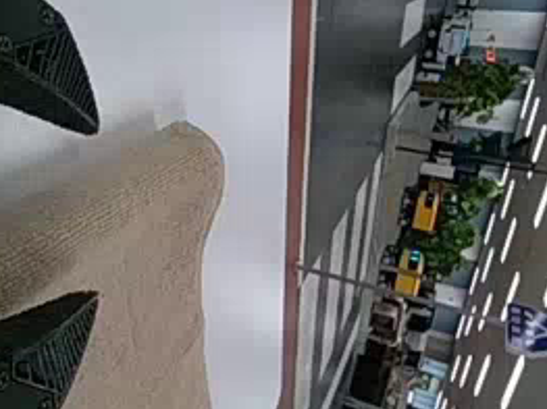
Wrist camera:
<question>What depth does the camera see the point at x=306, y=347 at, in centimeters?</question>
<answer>466.9 cm</answer>
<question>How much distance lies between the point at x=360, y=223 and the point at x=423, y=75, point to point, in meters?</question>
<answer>4.222 m</answer>
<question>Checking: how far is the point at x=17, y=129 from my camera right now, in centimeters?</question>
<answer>23.6 cm</answer>
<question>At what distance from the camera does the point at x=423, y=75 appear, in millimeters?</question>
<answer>8871 mm</answer>
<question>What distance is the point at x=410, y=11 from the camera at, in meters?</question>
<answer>6.526 m</answer>
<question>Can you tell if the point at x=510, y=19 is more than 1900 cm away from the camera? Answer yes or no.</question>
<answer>no</answer>
